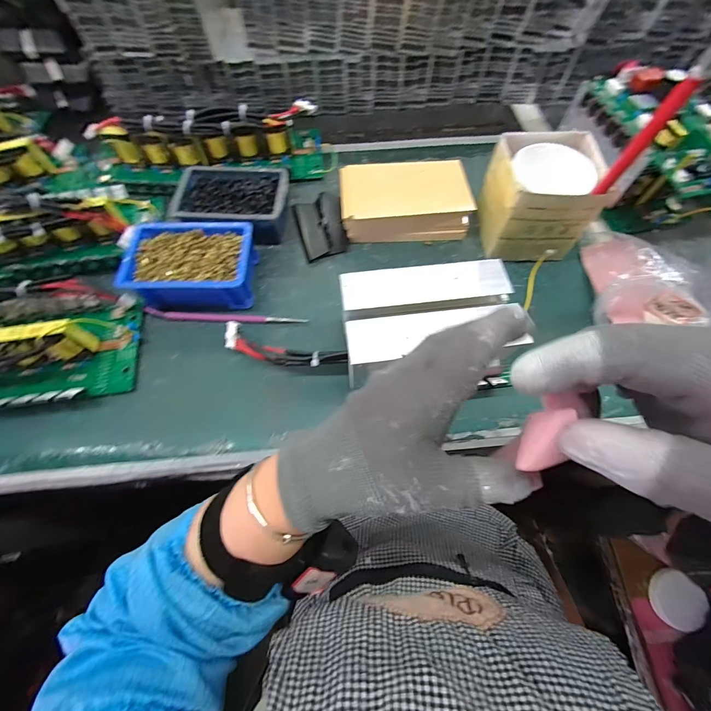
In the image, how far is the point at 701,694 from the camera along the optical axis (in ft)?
1.840

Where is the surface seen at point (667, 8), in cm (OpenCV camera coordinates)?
(45.6, -50.7, 48.5)

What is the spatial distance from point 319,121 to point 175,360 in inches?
18.67

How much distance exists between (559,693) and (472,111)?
76.7cm

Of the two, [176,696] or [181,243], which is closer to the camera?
[176,696]

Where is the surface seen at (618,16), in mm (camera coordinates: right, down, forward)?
(382, -493, 482)

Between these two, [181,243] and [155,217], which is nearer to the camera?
[181,243]

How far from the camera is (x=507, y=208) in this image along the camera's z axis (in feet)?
1.273

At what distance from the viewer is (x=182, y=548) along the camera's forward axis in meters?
0.223

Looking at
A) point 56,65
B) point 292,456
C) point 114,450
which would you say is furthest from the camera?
point 56,65

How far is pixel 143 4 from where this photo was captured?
18.19 inches

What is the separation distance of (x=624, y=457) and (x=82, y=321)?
48.9 centimetres

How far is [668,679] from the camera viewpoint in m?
0.585

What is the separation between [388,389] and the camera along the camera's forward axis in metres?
0.194

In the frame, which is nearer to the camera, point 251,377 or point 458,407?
point 458,407

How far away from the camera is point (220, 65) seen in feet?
1.727

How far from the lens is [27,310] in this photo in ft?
1.369

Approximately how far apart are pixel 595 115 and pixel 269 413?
59.6cm

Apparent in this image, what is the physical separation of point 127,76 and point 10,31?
0.517 ft

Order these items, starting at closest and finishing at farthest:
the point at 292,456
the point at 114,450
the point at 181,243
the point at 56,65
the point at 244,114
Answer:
1. the point at 292,456
2. the point at 114,450
3. the point at 181,243
4. the point at 244,114
5. the point at 56,65

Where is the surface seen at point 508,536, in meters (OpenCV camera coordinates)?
(0.207, 0.245, 0.448)

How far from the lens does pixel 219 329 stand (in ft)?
1.360

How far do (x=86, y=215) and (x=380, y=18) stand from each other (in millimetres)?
497
